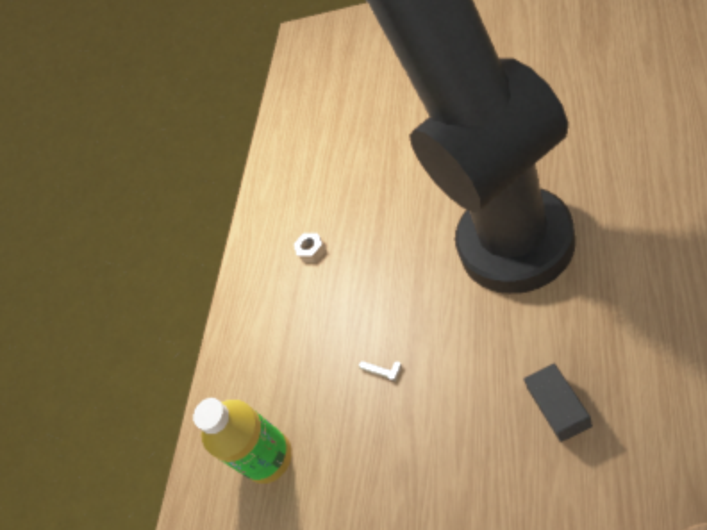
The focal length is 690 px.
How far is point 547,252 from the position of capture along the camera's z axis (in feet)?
2.341

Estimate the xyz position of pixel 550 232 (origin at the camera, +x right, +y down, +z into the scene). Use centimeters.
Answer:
(20.2, -3.3, 72.4)

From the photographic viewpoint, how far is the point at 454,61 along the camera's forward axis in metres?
0.544

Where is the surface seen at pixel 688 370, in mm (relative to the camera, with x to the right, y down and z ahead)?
(302, 95, 643)

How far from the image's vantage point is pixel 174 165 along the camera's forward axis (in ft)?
8.204

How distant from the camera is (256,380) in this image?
0.789 metres

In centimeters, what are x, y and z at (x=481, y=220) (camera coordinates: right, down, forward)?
(12.4, -4.4, 68.4)

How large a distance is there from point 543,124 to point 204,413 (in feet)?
1.293

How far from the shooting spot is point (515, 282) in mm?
717

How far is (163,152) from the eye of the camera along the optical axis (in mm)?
2561

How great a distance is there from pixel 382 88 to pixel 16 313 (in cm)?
189.4

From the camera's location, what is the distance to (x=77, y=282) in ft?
7.678

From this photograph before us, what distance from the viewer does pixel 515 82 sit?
1.925 feet

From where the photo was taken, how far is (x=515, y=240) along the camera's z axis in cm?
69.8
